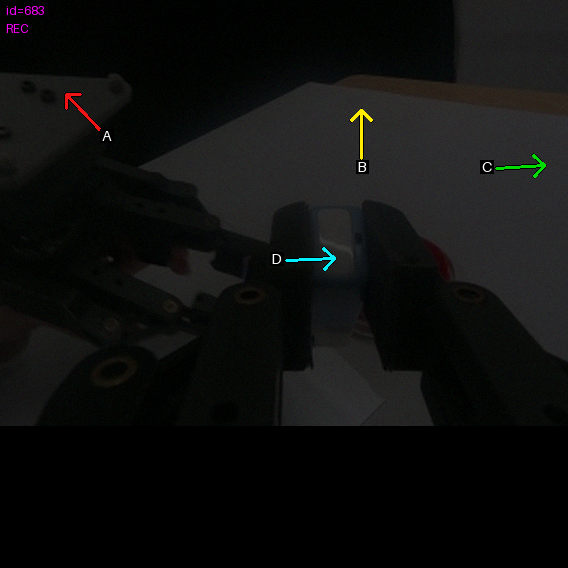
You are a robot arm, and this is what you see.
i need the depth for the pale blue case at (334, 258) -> 89 millimeters
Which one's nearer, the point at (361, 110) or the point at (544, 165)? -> The point at (544, 165)
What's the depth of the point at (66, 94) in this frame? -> 138 millimeters
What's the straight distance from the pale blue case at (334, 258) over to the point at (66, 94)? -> 113 millimeters
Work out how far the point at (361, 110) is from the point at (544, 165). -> 236 millimeters
